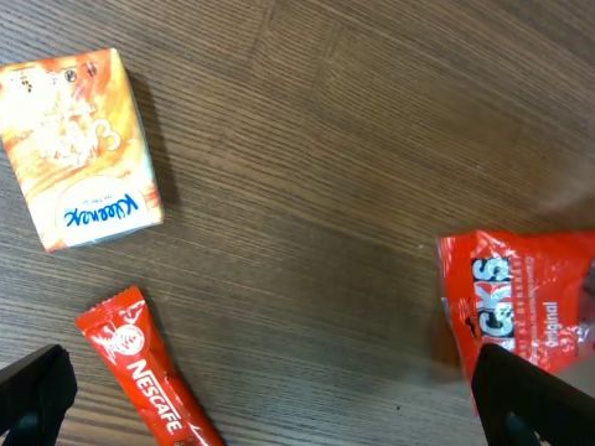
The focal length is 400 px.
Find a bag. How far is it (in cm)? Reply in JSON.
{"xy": [552, 304], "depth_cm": 22.3}
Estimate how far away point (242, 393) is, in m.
0.23
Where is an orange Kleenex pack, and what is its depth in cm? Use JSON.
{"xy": [68, 146], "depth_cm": 16.0}
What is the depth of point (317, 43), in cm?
20.6
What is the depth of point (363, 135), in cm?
22.1
